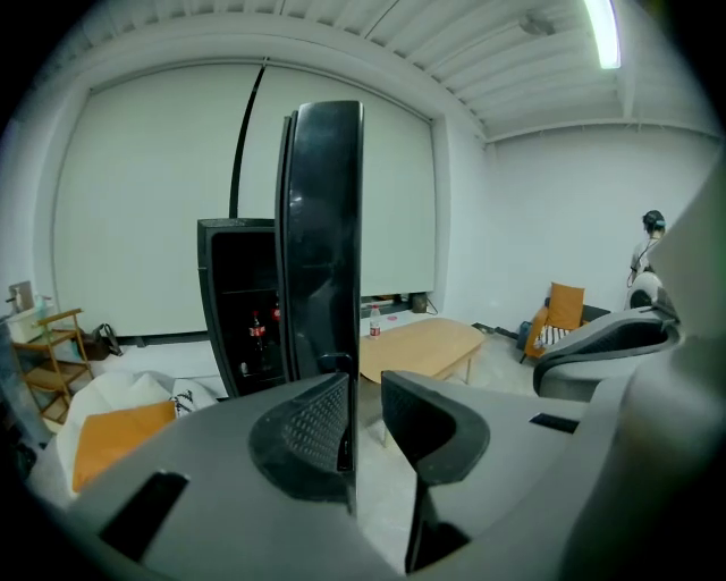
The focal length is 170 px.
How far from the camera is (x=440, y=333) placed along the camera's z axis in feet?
3.546

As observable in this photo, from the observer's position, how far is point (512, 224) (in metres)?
1.667

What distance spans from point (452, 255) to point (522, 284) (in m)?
1.131

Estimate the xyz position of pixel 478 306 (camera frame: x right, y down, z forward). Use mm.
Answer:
(1494, 222, 1994)

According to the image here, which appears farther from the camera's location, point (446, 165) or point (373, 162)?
point (446, 165)

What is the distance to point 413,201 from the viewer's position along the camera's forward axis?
141.2cm

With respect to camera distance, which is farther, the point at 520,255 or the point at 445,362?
the point at 520,255

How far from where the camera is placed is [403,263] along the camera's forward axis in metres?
1.464

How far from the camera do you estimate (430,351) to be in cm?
87.7

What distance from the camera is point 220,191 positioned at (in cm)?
75.8

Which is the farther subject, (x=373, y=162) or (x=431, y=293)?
(x=431, y=293)

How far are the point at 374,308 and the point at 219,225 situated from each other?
825 millimetres

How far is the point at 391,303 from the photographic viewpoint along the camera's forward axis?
1831 mm

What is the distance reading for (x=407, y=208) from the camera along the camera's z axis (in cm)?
139.3

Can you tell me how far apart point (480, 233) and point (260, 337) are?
229.9cm

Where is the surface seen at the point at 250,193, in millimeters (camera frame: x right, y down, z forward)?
(-711, -605, 873)

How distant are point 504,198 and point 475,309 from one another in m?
1.507

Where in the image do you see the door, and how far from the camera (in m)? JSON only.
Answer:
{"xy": [323, 226], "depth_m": 0.108}
